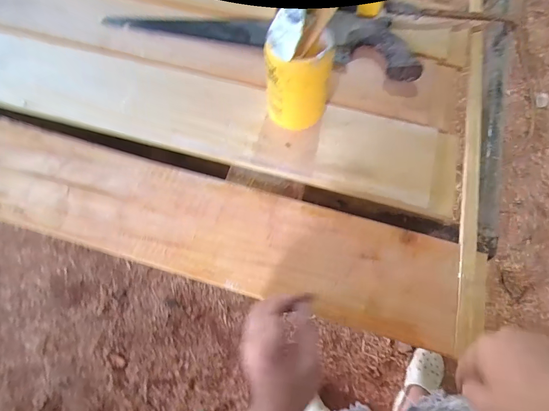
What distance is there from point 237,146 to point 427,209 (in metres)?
0.318

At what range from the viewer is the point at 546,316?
1207 millimetres

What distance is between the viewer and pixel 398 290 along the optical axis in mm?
449

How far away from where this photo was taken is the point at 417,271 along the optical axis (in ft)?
1.512

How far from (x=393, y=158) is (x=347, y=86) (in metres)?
0.164

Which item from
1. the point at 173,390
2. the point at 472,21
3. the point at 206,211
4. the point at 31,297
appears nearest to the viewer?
the point at 206,211

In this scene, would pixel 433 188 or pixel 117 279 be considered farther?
pixel 117 279

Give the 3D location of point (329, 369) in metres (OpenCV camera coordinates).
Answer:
(0.196, 0.577, 1.168)

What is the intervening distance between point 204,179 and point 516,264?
4.146ft

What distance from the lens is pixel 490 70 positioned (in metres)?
0.696

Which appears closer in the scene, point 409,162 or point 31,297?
point 409,162

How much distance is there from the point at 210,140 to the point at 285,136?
5.10 inches

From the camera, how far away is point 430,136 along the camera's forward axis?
54.7cm

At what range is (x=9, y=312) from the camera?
1208 mm

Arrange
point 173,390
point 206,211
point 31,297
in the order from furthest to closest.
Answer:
point 31,297
point 173,390
point 206,211

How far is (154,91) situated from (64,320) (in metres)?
1.055

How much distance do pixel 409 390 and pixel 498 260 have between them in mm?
589

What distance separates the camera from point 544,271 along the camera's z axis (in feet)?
4.157

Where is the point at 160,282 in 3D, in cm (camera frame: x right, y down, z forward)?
(-44.6, 30.0, 129.4)

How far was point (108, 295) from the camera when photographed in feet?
4.147

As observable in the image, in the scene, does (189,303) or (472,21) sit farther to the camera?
(189,303)

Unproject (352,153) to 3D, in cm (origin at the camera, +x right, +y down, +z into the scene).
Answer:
(12.8, -8.4, 53.5)

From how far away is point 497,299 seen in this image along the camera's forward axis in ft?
4.053
